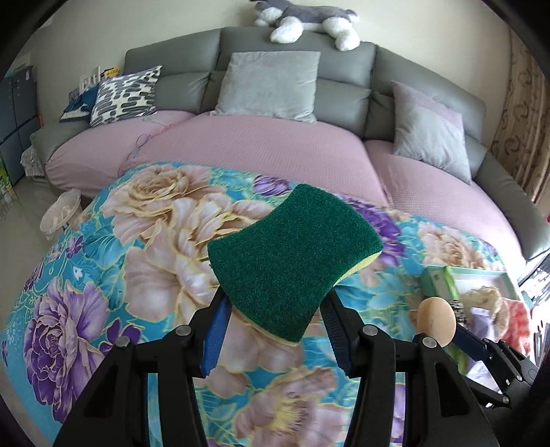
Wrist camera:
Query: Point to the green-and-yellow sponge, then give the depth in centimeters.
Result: (292, 258), 11.6 centimeters
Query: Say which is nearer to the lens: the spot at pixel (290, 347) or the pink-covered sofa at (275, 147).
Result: the spot at pixel (290, 347)
